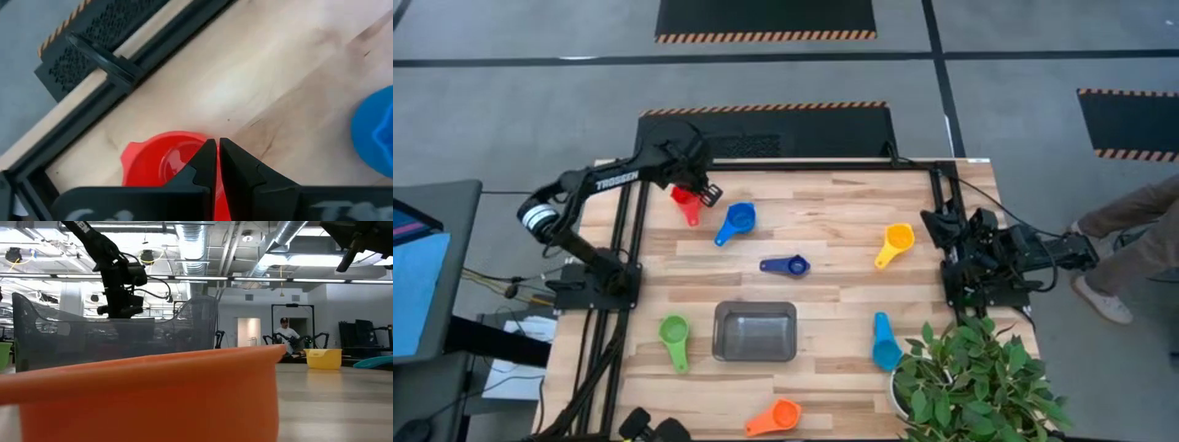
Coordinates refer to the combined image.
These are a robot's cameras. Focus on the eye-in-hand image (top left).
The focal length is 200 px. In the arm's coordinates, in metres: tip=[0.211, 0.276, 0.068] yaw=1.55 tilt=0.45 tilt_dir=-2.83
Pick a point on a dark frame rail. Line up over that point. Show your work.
Dark frame rail: pixel (117, 64)
Spot straight below the gripper: (222, 139)
Offset right in the image ≈ -0.088 m
Offset up in the image ≈ 0.065 m
Image right, in the arm's axes = (cos(yaw), sin(yaw)) = (cos(1.55), sin(1.55)) = (0.021, 1.000)
Image up, in the arm's axes = (-sin(yaw), cos(yaw)) = (-1.000, 0.021)
Move = offset right · image right + offset up · image up = -0.088 · (0.021, 1.000) + 0.065 · (-1.000, 0.021) = (-0.067, -0.087) m
Goal = tip + move = (0.211, 0.276) + (-0.067, -0.087) = (0.144, 0.189) m
Distance to move = √((-0.067)² + (-0.087)²) = 0.110 m
Already lined up (within 0.02 m)? 0.110 ≥ 0.02, so no
